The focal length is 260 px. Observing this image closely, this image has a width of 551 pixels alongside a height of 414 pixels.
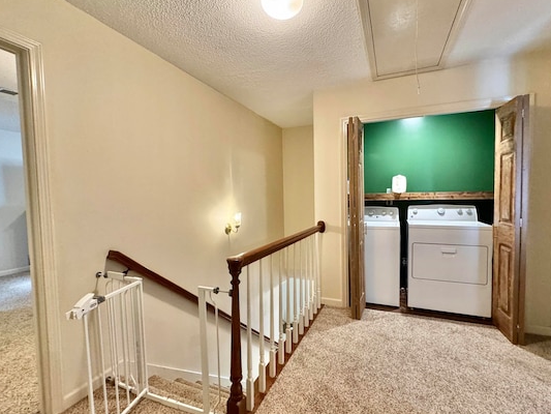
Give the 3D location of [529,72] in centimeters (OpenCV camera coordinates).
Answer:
(214, -112, 213)

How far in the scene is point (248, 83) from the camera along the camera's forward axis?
8.88ft

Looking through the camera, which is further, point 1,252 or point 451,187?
point 1,252

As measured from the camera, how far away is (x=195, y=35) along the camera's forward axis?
6.30ft

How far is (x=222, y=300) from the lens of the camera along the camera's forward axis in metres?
3.18

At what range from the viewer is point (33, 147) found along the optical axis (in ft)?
4.80

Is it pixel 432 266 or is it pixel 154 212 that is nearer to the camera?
pixel 154 212

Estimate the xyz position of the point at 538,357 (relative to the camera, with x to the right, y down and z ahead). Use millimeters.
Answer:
(1936, 1108, 1842)

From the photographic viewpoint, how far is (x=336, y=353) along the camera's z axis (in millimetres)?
2001

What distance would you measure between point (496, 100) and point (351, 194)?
1482 mm

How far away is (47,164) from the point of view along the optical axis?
1499 millimetres

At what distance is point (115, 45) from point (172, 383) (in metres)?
2.44

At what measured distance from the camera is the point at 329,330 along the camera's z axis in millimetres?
2347

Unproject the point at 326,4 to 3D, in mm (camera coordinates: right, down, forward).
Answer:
(310, -1217, 1588)

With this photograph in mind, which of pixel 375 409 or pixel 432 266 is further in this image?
pixel 432 266

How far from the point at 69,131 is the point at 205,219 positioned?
136 centimetres

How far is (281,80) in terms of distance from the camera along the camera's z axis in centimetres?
263

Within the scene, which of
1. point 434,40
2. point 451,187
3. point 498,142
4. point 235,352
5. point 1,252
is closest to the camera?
point 235,352

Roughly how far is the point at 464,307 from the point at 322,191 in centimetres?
181

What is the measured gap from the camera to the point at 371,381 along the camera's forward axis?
1.68m

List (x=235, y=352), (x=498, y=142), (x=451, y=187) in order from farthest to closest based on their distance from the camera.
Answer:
(x=451, y=187) → (x=498, y=142) → (x=235, y=352)

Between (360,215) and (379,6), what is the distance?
5.24 ft

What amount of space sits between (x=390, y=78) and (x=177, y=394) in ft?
10.5
